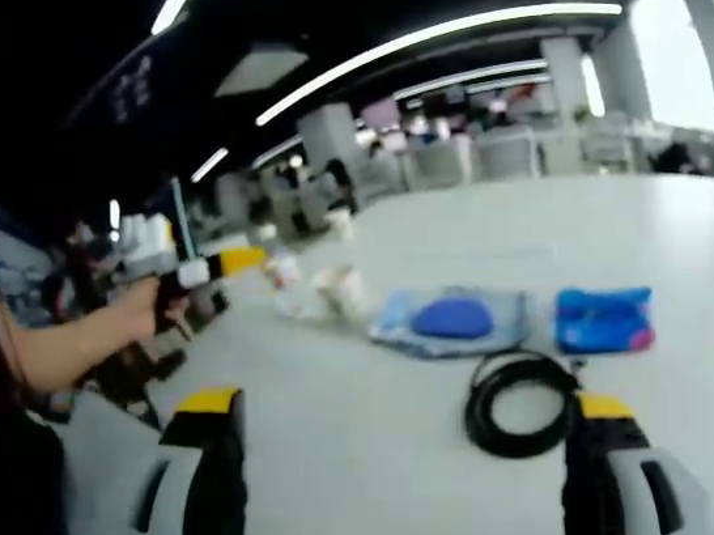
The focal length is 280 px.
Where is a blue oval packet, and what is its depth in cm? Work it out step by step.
Pixel: (451, 319)
Opposite edges: (413, 318), (491, 318)
Span in pixels = 491 - 413 = 78 px
Physical span ~ 10.4 cm
Distance from the camera = focal length * physical span / span in pixels = 280 * 10.4 / 78 = 37.3 cm
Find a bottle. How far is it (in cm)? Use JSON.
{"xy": [284, 280], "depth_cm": 46.1}
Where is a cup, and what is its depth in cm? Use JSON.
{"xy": [343, 291], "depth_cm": 39.7}
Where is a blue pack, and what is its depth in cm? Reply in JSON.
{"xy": [604, 319], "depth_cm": 25.3}
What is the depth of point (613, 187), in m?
0.641
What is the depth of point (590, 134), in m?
2.157
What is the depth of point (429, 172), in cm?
250.0
